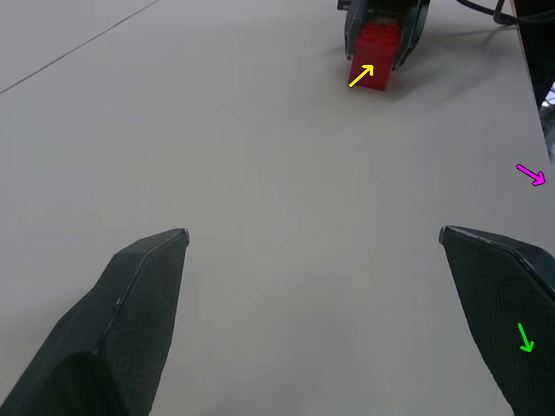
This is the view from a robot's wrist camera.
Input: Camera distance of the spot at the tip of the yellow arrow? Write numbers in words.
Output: Twenty-eight centimetres
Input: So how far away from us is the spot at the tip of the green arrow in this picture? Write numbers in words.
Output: Seven centimetres
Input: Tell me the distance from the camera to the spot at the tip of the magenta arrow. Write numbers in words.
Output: Twenty-three centimetres
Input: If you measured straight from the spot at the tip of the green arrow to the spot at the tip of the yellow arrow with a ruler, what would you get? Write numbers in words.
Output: Twenty-five centimetres
